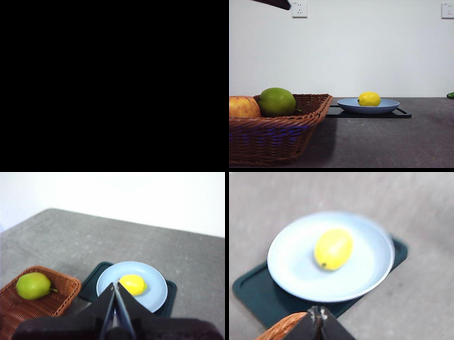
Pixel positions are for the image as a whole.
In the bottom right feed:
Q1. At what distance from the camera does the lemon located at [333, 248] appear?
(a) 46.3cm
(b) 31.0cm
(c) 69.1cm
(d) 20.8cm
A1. (a)

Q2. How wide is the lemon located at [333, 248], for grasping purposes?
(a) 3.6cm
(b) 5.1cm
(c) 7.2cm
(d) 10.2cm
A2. (c)

